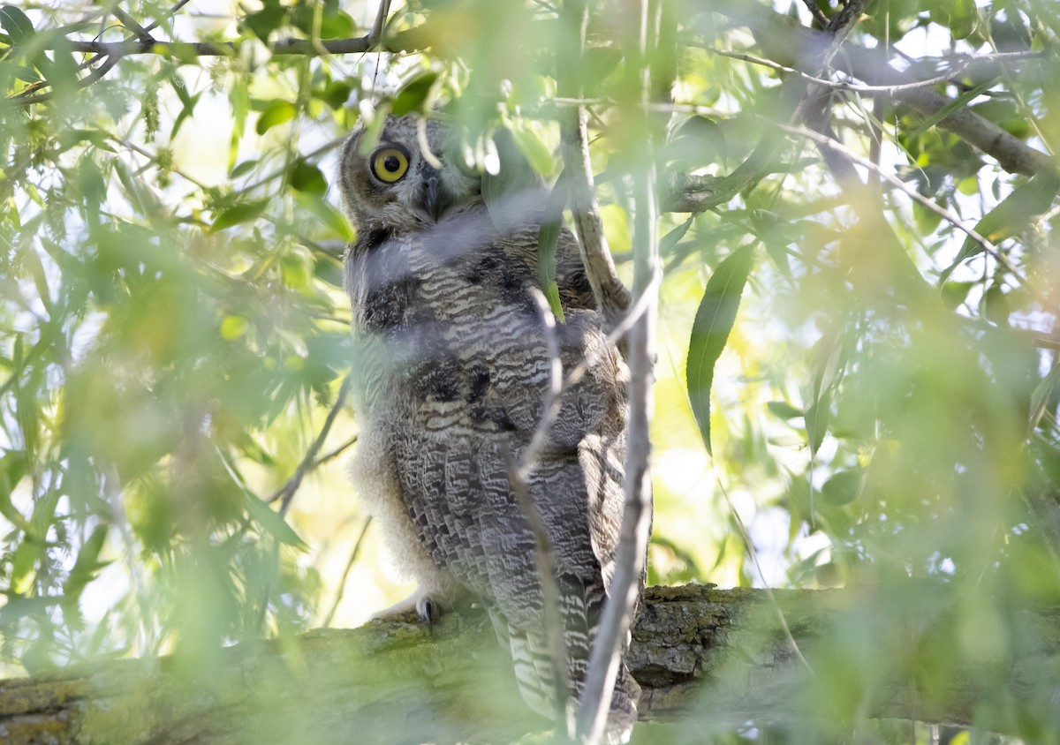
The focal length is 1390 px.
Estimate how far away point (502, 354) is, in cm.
102.7
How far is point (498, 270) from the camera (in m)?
1.089
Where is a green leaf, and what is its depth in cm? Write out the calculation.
Position in the image: (715, 331)
Edges: (708, 452), (738, 248)
Apparent size = √((738 − 708)² + (452 − 248)²) = 206 px
True size ≈ 12.5 cm
Depth = focal length × true size / apparent size = 1390 × 12.5 / 206 = 84.3 cm
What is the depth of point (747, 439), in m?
1.147
